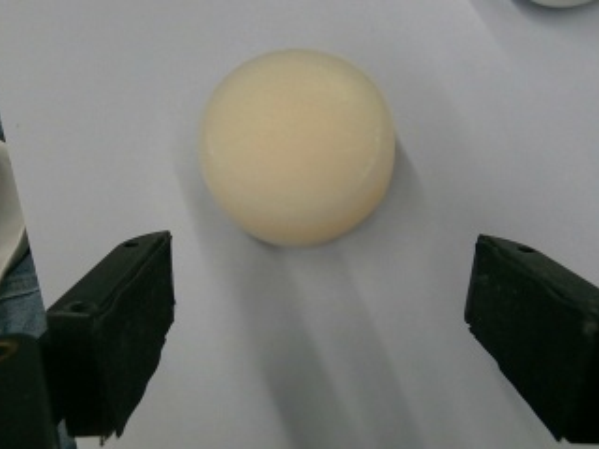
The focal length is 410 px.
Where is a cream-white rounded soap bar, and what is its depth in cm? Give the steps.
Location: (298, 126)
Edge pixels: (201, 147), (394, 147)
Apparent size = 394 − 201 = 193 px
Real size ≈ 6.2 cm
Depth = focal length × real size / apparent size = 410 × 6.2 / 193 = 13.2 cm
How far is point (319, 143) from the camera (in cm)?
12.7
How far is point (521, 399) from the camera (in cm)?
13.7
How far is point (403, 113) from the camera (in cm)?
16.6
